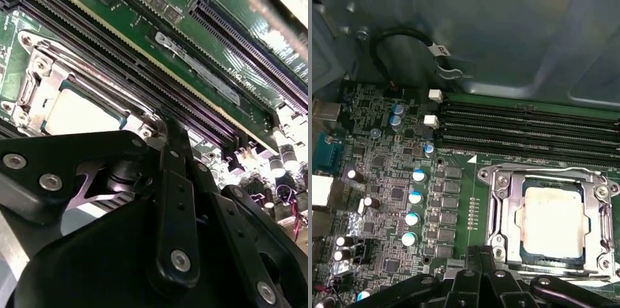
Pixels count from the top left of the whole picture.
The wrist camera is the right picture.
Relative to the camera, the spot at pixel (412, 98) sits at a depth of 198 mm.
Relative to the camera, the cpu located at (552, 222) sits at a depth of 166 mm.
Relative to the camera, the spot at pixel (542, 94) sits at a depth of 196 mm.
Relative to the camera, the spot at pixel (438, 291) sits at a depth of 98 mm.
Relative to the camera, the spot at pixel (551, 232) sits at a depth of 165 mm.
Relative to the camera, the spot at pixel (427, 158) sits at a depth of 184 mm.
